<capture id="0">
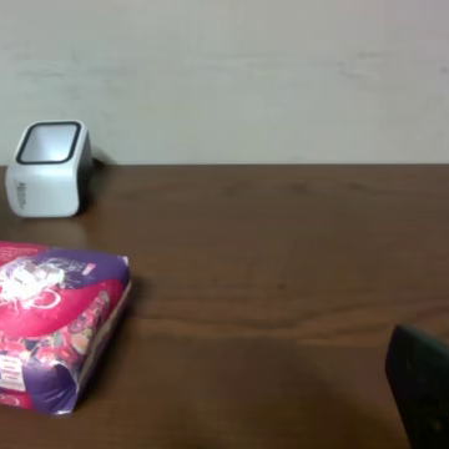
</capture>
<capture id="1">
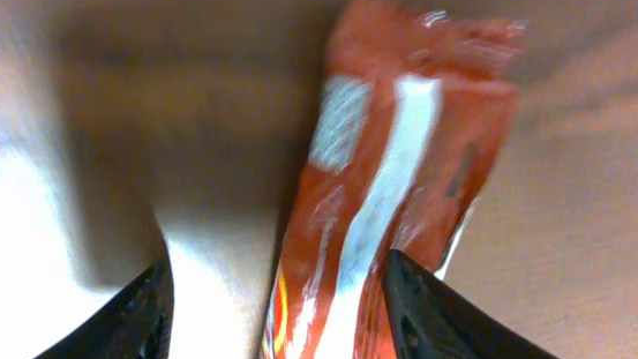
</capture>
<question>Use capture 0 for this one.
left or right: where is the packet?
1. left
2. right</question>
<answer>1. left</answer>
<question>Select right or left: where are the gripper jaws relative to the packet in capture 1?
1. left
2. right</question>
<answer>1. left</answer>
